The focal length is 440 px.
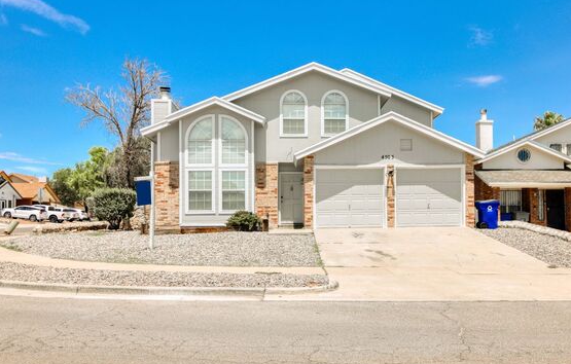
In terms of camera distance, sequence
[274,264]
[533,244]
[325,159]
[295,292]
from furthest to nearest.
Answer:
[325,159] → [533,244] → [274,264] → [295,292]

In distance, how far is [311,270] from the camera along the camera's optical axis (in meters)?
10.5

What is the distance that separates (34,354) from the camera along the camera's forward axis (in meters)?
4.88

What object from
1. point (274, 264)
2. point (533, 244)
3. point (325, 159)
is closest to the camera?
point (274, 264)

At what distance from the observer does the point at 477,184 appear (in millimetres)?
20862

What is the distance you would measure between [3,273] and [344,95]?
1423cm

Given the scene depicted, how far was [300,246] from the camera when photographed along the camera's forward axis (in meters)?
13.3

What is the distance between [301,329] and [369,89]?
14.5 m

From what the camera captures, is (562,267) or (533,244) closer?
(562,267)

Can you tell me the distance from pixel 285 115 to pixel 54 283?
12389 mm

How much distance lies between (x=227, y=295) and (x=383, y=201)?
9.81 meters

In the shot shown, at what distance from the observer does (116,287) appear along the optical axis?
27.0 feet

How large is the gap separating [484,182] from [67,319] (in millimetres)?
18681

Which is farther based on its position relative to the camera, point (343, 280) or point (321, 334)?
point (343, 280)

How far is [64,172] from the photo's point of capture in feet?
211

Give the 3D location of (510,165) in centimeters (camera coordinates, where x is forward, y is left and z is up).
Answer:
(2173, -1086, 83)

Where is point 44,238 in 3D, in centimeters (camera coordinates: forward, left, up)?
(1594, 886, -206)

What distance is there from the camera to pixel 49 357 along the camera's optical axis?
480cm

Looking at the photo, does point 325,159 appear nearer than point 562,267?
No

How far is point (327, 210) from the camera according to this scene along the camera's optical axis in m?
16.6

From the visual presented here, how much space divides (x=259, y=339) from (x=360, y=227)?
11320 mm

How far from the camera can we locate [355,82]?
18.7 metres

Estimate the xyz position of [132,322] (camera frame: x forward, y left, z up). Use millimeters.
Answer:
(6284, 2199, -2012)
